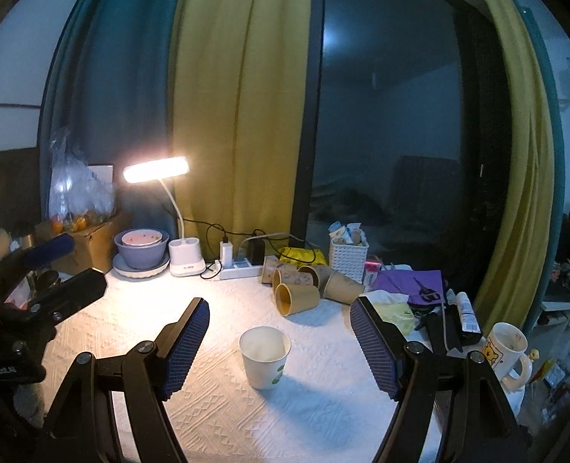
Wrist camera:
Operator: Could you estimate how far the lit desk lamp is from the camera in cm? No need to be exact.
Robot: Approx. 44 centimeters.
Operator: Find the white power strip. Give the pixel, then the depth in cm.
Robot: x=237, y=270, 62 centimeters
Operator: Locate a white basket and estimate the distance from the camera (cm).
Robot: x=348, y=258, 61 centimeters
